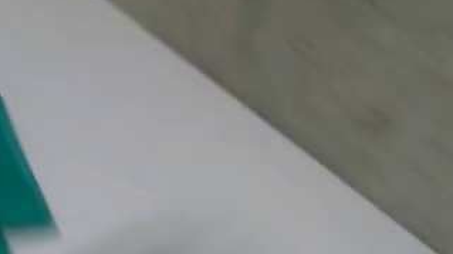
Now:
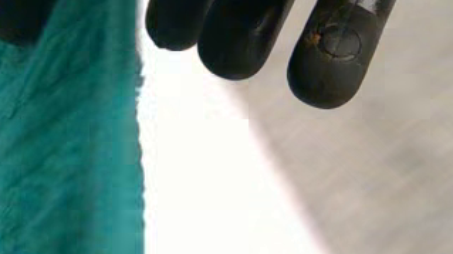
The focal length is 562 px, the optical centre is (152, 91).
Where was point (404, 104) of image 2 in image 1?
out of view
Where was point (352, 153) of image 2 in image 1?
out of view
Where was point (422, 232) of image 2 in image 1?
out of view
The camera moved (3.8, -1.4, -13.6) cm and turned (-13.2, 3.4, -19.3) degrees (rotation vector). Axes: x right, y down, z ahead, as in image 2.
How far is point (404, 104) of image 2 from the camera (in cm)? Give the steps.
Same point in image 1: out of view, so can't triangulate
Depth ≈ 62.8 cm
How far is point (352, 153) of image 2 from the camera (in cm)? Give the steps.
Same point in image 1: out of view, so can't triangulate
Depth ≈ 66.7 cm
